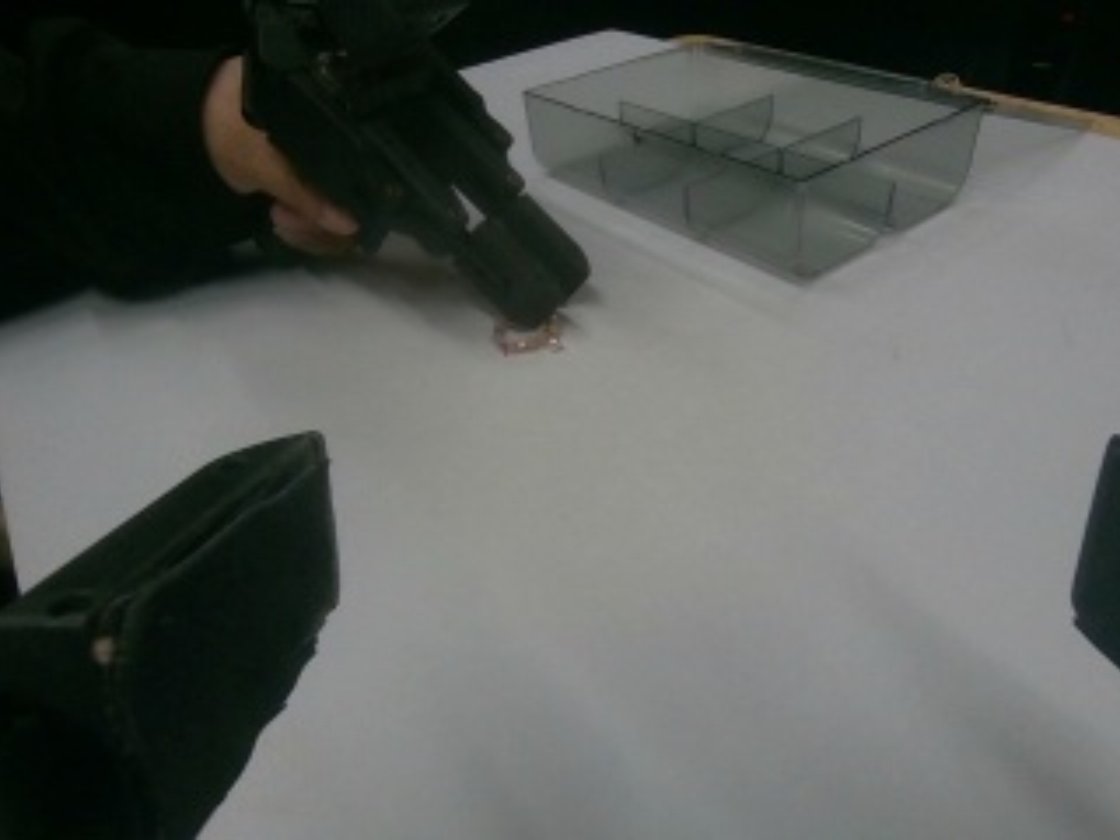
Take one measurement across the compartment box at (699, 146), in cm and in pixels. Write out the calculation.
Actual span ≈ 20.9 cm
Edge pixels: (523, 107), (950, 202)
Span in pixels = √((950 - 523)² + (202 - 107)²) = 437 px
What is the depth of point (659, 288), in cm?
30.6
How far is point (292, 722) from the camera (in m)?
0.17
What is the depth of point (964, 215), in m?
0.34
